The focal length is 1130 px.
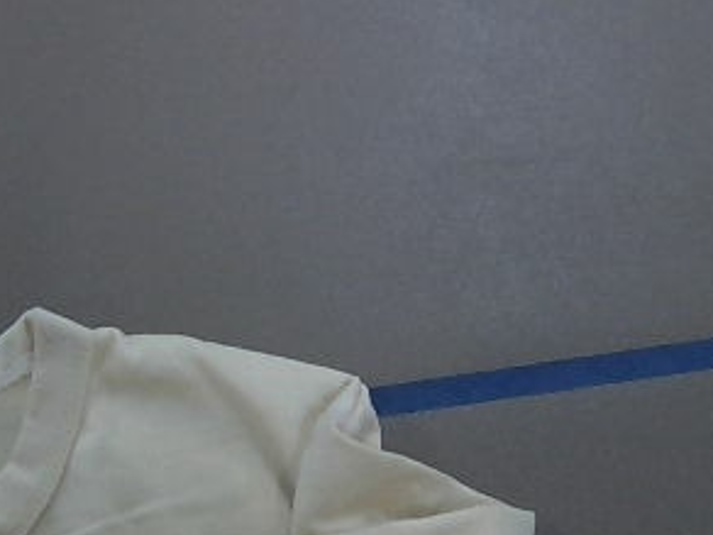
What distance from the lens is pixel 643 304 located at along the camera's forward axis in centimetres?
36.5

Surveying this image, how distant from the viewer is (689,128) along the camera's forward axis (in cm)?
39.4

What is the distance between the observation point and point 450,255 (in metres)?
0.38

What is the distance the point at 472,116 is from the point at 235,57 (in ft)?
0.29

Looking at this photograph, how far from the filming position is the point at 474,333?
362 mm

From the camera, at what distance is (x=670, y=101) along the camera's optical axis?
0.40 m

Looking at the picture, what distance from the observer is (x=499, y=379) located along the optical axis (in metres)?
0.35

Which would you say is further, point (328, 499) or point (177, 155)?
point (177, 155)

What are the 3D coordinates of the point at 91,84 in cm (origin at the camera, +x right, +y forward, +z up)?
(-9.5, 40.6, 6.6)

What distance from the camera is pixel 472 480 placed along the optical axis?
1.123 feet

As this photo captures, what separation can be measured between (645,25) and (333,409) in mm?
188

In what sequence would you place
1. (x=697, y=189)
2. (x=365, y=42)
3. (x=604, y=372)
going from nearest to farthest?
1. (x=604, y=372)
2. (x=697, y=189)
3. (x=365, y=42)

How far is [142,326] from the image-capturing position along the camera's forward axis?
0.37 meters

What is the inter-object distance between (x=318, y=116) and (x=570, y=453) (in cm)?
14.6

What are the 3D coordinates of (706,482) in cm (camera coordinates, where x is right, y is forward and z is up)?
(10.6, 34.0, -6.5)

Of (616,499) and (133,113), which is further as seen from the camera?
(133,113)

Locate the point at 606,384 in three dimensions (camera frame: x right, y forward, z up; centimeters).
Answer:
(7.9, 35.4, -3.7)

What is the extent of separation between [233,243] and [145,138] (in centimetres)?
5.3

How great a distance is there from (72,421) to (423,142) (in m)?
0.15

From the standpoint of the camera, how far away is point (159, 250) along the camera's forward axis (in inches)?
14.85

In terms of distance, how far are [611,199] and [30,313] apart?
7.70 inches

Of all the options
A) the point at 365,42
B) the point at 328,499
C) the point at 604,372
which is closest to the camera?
the point at 328,499

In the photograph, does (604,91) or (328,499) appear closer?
(328,499)
